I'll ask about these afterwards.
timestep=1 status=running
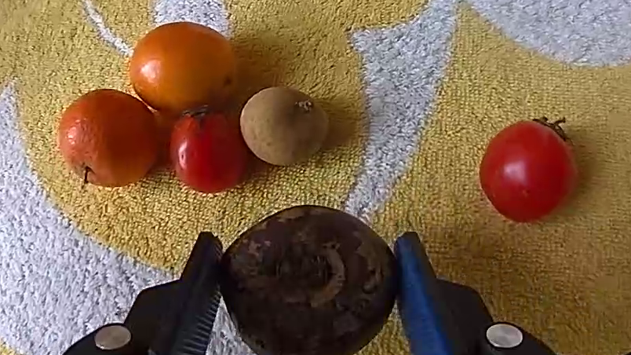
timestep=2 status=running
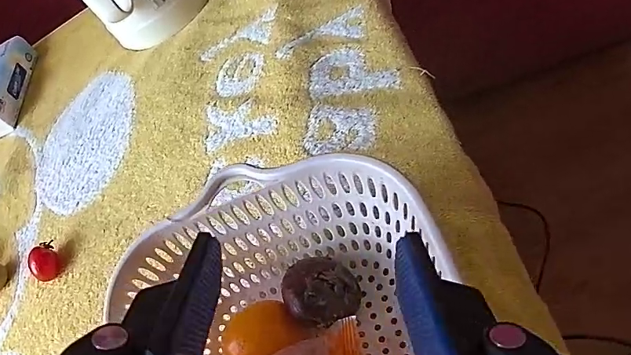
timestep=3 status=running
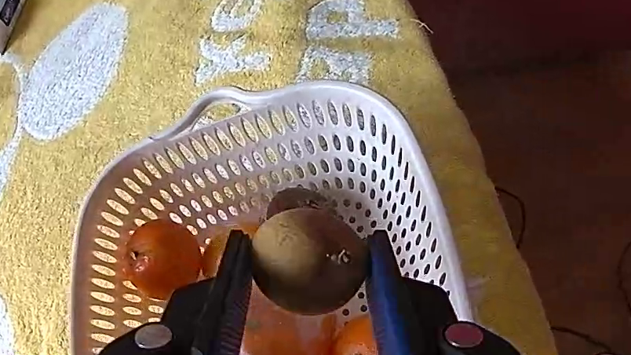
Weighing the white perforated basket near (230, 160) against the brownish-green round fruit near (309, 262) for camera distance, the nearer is the brownish-green round fruit.
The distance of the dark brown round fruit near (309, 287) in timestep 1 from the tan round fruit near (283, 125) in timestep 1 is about six centimetres.
